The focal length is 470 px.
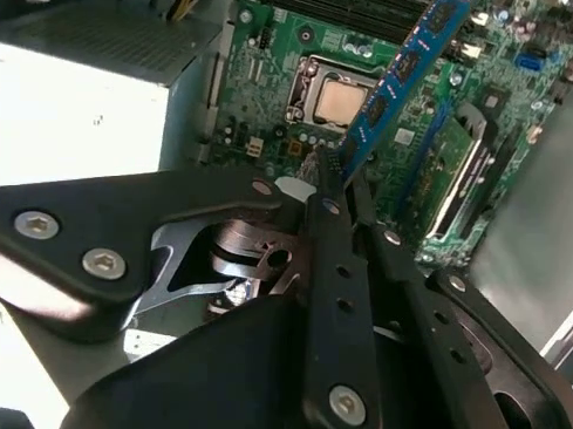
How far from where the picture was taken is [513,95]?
1.100ft

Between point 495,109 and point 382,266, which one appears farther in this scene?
point 495,109

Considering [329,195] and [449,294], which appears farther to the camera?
[329,195]

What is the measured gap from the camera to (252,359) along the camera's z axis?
7.6 centimetres

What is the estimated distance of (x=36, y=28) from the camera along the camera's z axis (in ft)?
0.726

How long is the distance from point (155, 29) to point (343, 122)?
146mm

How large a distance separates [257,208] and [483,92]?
11.24 inches

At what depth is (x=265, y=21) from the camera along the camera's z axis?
319 millimetres

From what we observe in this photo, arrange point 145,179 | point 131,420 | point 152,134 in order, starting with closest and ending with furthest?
point 131,420
point 145,179
point 152,134

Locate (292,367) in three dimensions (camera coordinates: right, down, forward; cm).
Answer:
(0.1, 2.4, 7.4)

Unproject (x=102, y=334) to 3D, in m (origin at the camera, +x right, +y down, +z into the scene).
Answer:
(-0.029, 0.019, 0.074)

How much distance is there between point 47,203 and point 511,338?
101 mm

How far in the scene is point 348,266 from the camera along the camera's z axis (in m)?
0.100

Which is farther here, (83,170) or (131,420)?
(83,170)

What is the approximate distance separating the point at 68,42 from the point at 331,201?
0.161 m

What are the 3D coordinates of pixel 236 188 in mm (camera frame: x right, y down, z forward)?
(-12, -6, 112)

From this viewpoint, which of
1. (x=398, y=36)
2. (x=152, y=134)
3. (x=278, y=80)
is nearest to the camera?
(x=152, y=134)

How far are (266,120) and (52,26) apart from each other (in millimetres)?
161

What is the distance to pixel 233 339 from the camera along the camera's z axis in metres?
0.078

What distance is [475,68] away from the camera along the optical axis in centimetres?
32.7

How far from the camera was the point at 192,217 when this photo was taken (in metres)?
0.097

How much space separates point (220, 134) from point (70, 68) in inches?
6.67

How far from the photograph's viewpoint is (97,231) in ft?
0.265
